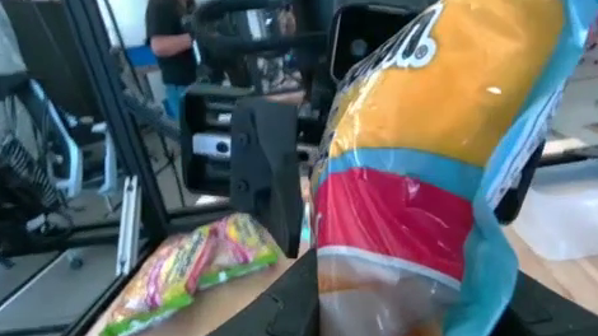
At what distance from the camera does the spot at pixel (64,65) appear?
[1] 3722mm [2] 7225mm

1

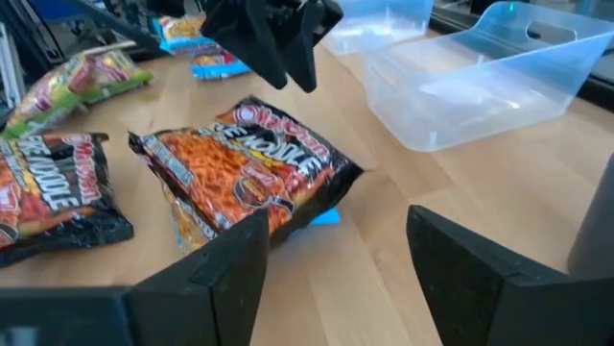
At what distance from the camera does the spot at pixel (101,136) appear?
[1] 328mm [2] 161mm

1

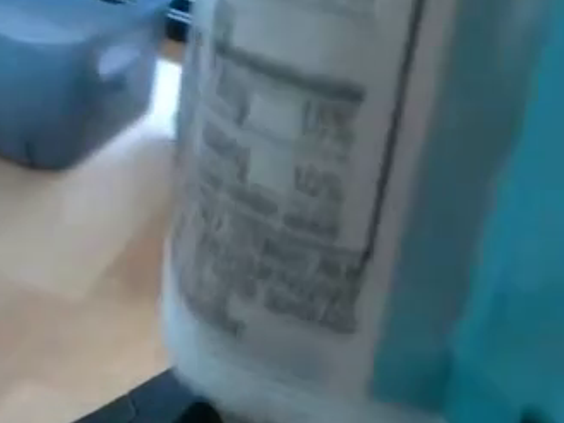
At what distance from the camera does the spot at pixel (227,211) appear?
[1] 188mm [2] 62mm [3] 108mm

2

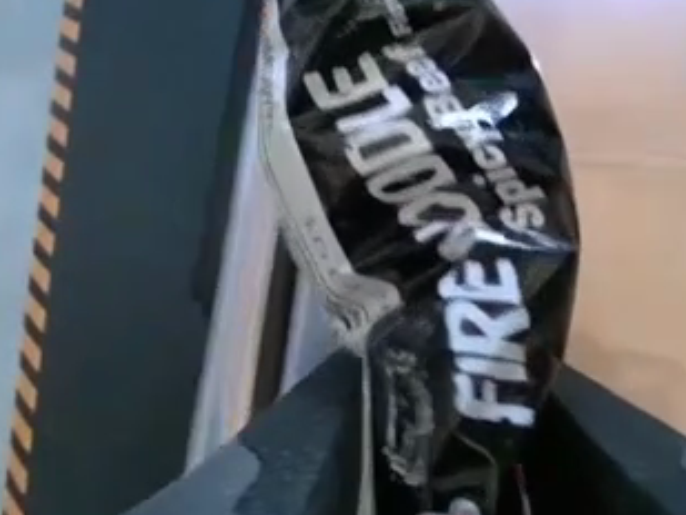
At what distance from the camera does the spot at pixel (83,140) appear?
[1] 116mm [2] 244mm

2

